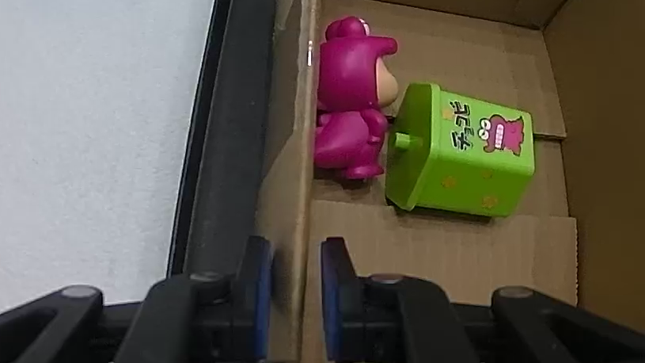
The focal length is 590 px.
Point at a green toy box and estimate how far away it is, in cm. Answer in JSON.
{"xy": [464, 153], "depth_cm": 21.1}
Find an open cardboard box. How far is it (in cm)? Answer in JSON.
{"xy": [622, 88], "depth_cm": 22.8}
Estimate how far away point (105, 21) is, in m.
0.278
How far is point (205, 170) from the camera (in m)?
0.247
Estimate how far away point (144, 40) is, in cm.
27.6
